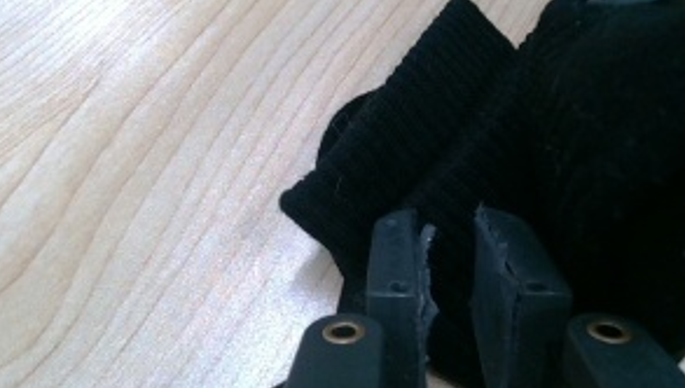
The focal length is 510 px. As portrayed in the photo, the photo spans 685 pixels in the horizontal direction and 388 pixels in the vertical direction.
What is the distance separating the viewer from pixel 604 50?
0.07m

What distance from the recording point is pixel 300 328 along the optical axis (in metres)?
0.11

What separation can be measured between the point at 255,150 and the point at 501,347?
0.277ft

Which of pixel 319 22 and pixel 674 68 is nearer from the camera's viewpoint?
pixel 674 68

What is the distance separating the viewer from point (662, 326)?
6.4 cm

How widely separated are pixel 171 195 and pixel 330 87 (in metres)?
0.05

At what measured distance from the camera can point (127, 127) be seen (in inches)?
5.49

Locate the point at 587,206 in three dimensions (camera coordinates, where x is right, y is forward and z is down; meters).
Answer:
(0.034, 0.066, 0.002)

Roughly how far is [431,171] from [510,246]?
22 millimetres

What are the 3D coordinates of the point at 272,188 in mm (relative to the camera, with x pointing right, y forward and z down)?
(-17, 130, -1)

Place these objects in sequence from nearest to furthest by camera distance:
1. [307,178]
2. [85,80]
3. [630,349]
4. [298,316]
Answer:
[630,349]
[307,178]
[298,316]
[85,80]

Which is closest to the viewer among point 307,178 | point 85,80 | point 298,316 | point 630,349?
point 630,349

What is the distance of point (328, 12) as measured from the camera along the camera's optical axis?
0.530 feet

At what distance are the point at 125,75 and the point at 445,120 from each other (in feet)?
0.32

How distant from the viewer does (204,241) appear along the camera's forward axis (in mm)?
123

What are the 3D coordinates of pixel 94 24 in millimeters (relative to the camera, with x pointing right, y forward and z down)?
(-72, 158, -49)

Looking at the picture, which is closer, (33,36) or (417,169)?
(417,169)

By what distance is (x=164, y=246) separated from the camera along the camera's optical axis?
0.12 metres

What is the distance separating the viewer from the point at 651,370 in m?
0.06

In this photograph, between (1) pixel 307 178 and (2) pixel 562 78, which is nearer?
(2) pixel 562 78

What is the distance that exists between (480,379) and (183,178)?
0.09m

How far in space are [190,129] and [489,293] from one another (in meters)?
0.09

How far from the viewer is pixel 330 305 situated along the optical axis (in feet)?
0.38
